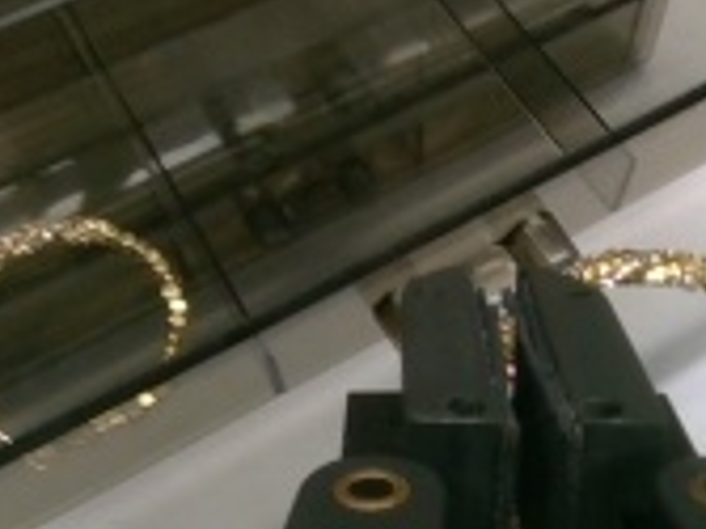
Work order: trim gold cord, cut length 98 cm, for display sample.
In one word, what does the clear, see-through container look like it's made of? Plastic
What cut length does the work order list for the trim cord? 98 cm
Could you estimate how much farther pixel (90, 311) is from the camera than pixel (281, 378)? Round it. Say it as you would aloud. eight centimetres
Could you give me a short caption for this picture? Gripper holding a sparkly gold strand
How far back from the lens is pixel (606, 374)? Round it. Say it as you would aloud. eight centimetres
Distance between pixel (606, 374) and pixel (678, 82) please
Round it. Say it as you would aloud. twenty-two centimetres
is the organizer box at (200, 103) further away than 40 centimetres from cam no
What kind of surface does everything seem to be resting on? A plain white surface
